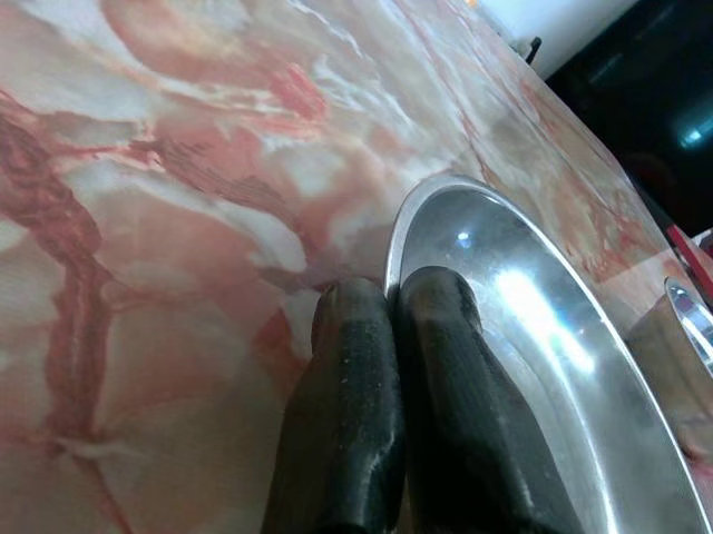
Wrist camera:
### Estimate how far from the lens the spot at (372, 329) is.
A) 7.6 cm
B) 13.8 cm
A

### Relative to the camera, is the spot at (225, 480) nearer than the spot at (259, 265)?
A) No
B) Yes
B

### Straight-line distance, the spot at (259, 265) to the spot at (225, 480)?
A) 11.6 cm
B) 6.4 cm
B

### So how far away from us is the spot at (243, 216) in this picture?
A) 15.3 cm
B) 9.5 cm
A

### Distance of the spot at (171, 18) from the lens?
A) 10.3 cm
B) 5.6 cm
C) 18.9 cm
C

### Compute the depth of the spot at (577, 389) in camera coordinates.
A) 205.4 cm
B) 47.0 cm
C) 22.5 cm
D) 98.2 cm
C

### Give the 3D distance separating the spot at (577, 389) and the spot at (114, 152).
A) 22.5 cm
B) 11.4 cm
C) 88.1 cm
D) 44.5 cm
A

